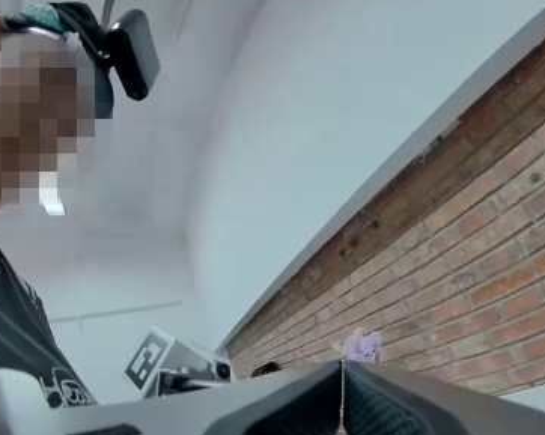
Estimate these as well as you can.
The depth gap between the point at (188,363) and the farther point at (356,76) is 17 in.
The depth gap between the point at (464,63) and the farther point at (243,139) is 43 in.
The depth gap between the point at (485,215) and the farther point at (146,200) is 96 in.
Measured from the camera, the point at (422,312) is 21 in away.
